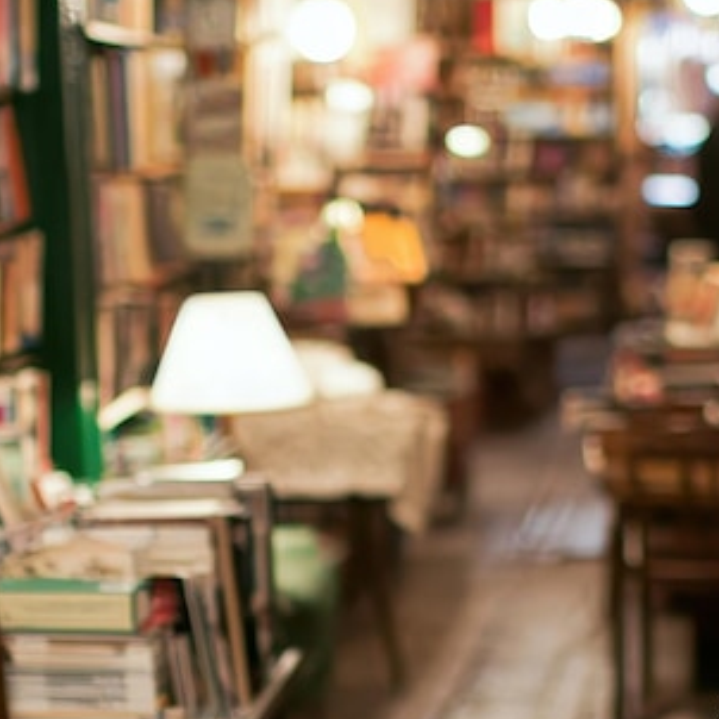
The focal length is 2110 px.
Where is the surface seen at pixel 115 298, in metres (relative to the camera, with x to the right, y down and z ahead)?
(-0.69, -0.17, 6.04)

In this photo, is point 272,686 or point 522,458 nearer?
point 272,686

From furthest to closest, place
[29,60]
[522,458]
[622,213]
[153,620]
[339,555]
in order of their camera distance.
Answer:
[622,213], [522,458], [339,555], [29,60], [153,620]

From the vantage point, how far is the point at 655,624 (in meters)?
7.39

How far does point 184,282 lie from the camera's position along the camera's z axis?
702 centimetres

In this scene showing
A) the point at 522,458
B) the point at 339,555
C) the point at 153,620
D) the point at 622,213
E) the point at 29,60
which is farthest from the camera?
the point at 622,213

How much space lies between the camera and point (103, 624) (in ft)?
11.4

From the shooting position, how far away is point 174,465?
5990 millimetres

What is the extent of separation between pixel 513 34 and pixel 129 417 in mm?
7465

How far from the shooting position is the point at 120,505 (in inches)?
153

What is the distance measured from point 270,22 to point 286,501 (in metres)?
3.35

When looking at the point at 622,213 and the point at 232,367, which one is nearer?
the point at 232,367

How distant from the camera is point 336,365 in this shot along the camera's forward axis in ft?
25.2

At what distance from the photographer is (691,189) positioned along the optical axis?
14879mm

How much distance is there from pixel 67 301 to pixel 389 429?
1.59m

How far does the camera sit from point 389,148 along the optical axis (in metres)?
11.7

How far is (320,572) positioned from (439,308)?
544 centimetres

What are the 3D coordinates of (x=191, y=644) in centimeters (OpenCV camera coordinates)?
(-29, 48, 357)

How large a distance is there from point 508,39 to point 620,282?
5.77 feet

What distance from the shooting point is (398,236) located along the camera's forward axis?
9576mm

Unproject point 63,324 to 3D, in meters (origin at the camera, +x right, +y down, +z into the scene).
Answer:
(-0.76, -0.09, 5.44)

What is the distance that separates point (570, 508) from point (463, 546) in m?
1.01
